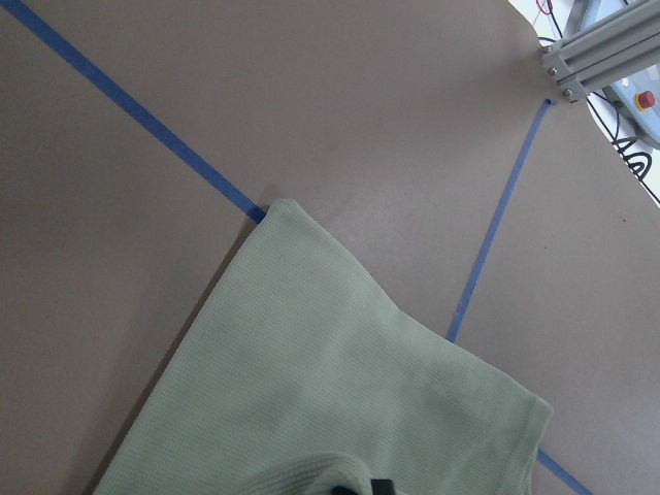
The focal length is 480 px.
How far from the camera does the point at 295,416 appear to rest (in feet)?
0.943

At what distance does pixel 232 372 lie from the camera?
10.82 inches

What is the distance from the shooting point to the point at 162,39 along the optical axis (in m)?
0.300

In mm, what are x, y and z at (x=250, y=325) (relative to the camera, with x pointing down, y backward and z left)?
(45, -286, 48)

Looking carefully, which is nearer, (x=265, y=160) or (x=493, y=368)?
(x=265, y=160)

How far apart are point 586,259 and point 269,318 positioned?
345mm

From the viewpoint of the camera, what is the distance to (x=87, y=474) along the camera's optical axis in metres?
0.229

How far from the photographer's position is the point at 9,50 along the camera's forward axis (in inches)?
10.00

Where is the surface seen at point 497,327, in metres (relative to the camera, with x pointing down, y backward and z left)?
(0.063, -0.390, -0.136)

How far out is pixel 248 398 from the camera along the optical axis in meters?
0.276

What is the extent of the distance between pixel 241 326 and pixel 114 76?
0.537 feet

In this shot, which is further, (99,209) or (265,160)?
(265,160)

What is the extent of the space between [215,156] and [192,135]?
0.71 inches

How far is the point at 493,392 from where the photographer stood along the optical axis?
0.371 meters

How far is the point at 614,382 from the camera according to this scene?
1.480 ft

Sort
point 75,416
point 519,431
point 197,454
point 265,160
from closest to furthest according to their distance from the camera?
point 75,416, point 197,454, point 265,160, point 519,431

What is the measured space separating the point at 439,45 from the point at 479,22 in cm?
7.3

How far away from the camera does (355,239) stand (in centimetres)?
33.7

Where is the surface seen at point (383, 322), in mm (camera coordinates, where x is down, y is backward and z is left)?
(50, -331, -36)

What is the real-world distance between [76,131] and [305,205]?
141 mm

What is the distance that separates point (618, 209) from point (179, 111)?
1.551ft

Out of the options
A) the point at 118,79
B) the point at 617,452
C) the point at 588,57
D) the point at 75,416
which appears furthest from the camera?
the point at 588,57

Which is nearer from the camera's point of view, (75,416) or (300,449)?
(75,416)
